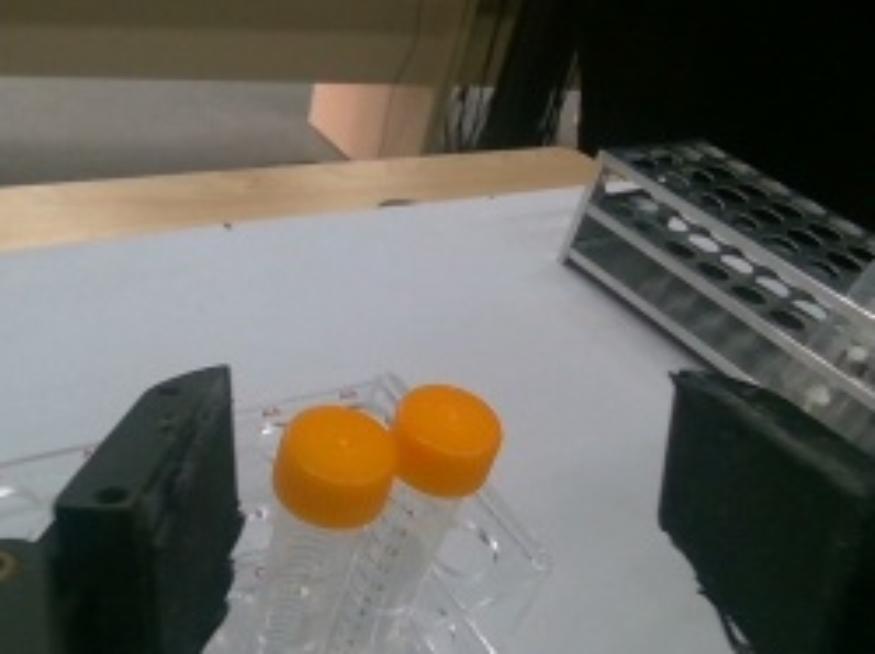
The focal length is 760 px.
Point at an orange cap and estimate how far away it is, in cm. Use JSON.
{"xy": [334, 456], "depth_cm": 12.9}
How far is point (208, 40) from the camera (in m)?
1.475
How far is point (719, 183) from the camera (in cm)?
42.3
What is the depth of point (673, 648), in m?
0.268
